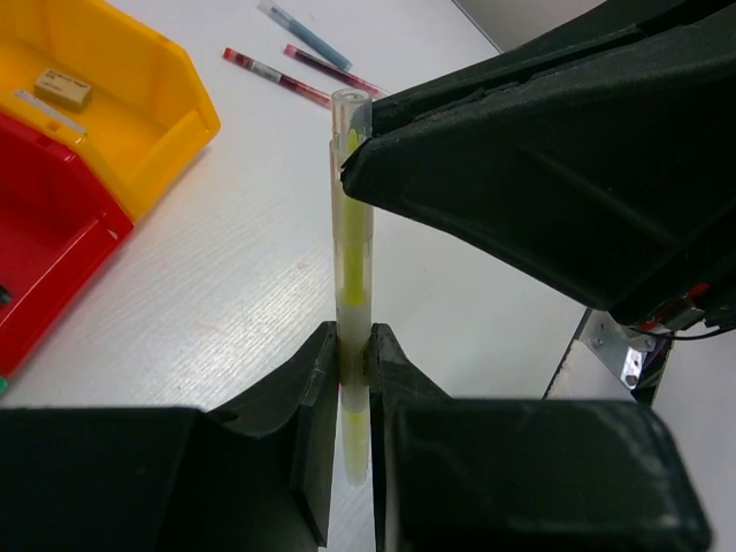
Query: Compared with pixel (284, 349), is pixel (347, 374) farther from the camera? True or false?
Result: False.
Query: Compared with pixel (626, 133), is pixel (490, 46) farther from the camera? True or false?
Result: True.
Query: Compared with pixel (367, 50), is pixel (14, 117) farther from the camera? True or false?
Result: False.
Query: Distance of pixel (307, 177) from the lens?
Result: 16.8 inches.
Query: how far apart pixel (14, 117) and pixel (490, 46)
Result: 24.9 inches.
